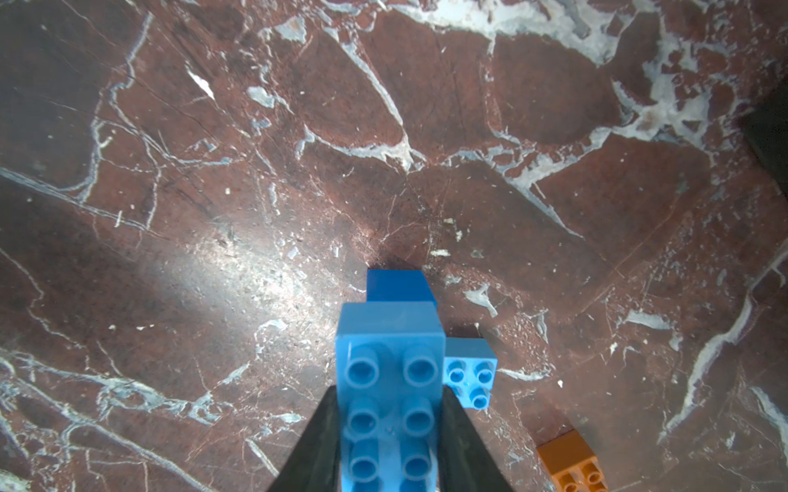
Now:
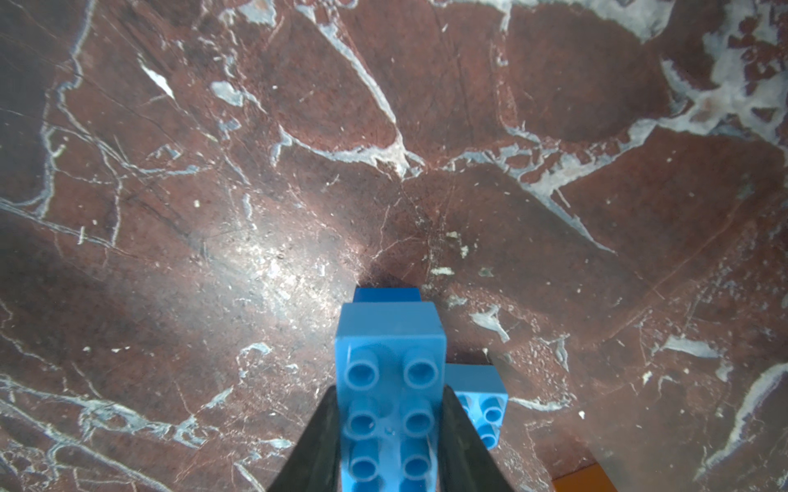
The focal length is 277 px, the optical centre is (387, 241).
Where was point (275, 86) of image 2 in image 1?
[302, 92]
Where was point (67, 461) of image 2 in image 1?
[81, 442]
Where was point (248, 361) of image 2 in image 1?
[264, 337]
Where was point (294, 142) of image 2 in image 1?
[317, 139]
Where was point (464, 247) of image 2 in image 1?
[459, 232]
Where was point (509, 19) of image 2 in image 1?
[495, 45]
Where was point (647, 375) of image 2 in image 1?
[613, 346]
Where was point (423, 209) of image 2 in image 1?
[424, 198]
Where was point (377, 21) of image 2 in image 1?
[389, 43]
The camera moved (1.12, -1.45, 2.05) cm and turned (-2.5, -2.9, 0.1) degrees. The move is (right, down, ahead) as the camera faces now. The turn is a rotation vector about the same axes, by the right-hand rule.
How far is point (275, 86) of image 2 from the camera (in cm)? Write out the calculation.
In image 1: (302, 92)
Lens distortion: small, but non-square pixels can throw off triangulation
Depth: about 11.3 cm
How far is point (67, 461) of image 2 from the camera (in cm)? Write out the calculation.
In image 1: (81, 442)
Lens distortion: small, but non-square pixels can throw off triangulation
Depth: about 16.9 cm
